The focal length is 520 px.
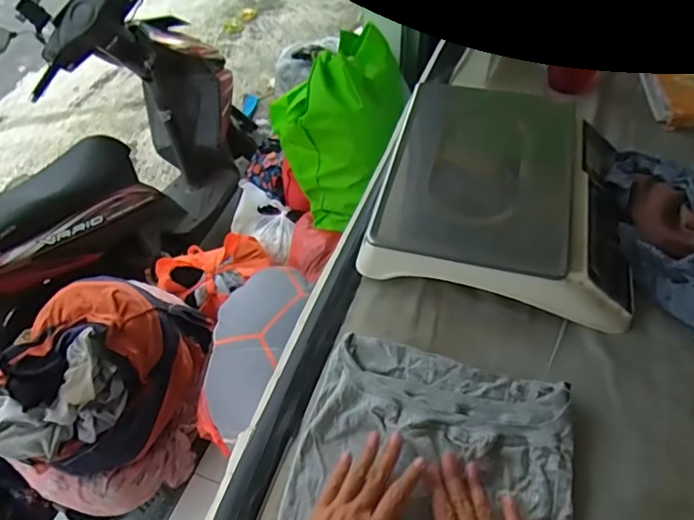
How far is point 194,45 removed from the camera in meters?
2.02

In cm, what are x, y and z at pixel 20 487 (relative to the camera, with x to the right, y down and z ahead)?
(-73.1, 51.0, 116.9)

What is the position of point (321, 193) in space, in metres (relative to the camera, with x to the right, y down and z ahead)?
(-0.065, -0.171, 1.346)

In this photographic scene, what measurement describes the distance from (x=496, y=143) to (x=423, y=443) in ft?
1.30

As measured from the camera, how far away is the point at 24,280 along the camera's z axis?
1.52 m

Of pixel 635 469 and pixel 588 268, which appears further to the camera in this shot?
pixel 588 268

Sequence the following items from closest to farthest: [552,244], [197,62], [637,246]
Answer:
[552,244], [637,246], [197,62]

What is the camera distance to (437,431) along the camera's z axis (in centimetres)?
53.1

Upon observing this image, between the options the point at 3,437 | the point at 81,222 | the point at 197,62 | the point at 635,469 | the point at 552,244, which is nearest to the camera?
the point at 635,469

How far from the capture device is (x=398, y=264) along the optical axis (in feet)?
2.10

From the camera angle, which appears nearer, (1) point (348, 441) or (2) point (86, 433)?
(1) point (348, 441)

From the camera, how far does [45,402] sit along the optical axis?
1.04 metres

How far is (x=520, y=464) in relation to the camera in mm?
512

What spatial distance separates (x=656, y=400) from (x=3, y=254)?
159.1 cm

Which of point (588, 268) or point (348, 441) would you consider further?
point (588, 268)

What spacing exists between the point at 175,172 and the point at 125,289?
1.71 metres

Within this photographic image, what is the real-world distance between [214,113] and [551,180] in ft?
5.82

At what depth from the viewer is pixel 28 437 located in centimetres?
102.2

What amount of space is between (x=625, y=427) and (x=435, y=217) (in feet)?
0.99

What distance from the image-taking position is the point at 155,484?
116.0 cm

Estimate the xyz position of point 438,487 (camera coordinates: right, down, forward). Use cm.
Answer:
(8.6, 21.3, 48.8)

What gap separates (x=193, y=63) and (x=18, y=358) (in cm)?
134.0

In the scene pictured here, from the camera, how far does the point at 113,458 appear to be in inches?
43.55
